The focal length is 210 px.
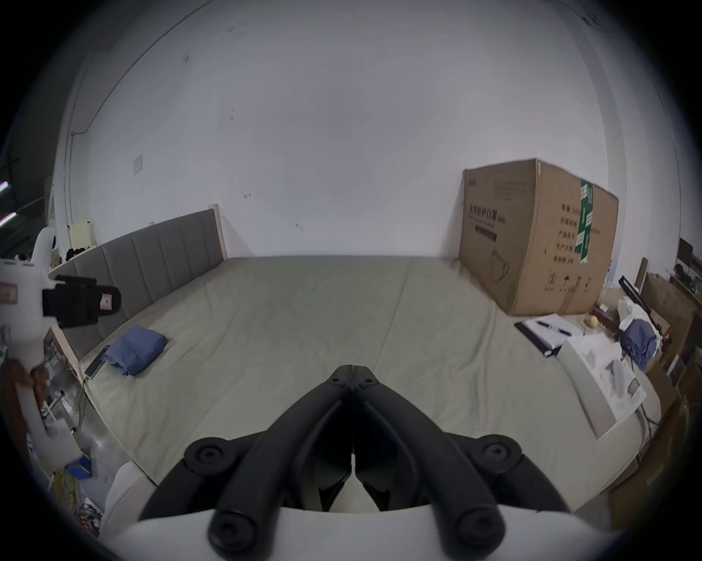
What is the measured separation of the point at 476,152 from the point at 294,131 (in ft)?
3.278

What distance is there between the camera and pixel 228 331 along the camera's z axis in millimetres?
539

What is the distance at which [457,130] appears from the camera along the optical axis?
817 mm

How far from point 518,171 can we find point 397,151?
25.29 inches

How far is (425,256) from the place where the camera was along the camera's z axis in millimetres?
1106

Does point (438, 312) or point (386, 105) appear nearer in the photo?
point (438, 312)

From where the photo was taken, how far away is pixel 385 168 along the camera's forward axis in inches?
38.38

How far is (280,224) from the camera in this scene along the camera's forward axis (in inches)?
46.17

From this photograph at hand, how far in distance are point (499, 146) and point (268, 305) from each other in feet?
4.543

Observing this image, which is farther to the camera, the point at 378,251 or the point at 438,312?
the point at 378,251

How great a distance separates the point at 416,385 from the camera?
369 mm

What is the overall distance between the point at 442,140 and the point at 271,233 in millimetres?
1122

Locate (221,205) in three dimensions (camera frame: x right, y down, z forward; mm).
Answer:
(-863, -506, 1165)

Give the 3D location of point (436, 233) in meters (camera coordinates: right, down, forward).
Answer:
(0.476, -0.261, 1.073)

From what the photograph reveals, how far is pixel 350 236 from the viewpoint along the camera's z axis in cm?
114.8

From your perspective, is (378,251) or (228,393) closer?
(228,393)

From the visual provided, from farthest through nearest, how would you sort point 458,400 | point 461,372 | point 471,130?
point 471,130 → point 461,372 → point 458,400

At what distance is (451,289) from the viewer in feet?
2.437

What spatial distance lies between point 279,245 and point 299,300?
2.128 ft

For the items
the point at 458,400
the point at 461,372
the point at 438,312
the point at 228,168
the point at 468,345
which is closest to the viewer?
the point at 458,400

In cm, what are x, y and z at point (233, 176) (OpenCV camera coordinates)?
(-74.2, -65.9, 107.8)

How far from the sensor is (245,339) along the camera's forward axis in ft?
1.660

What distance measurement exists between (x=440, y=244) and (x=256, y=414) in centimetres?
113.4
